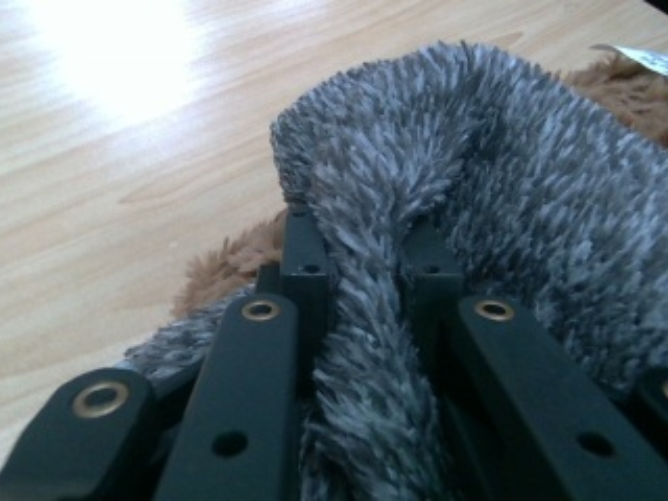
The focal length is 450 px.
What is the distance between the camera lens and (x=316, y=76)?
11.77 inches

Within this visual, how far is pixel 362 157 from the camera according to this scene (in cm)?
9.7

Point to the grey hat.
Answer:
(510, 209)

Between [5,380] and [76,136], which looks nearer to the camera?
[5,380]

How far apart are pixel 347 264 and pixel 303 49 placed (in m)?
0.267

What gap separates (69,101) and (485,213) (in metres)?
0.254

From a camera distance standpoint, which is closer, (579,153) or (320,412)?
(320,412)

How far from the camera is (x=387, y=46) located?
1.075 feet

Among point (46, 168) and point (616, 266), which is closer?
point (616, 266)

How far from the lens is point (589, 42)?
1.207ft

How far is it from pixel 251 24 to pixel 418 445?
322 mm

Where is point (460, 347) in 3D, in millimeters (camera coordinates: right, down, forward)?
(20, 16, 74)

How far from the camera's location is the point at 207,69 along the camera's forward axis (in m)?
0.288

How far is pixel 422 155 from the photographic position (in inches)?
4.01

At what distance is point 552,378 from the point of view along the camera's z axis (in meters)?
0.061

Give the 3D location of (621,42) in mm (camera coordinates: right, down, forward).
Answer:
(235, -171, 374)

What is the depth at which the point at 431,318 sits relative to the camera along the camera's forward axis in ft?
0.280

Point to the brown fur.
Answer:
[226,264]

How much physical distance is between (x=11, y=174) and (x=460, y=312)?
9.64 inches
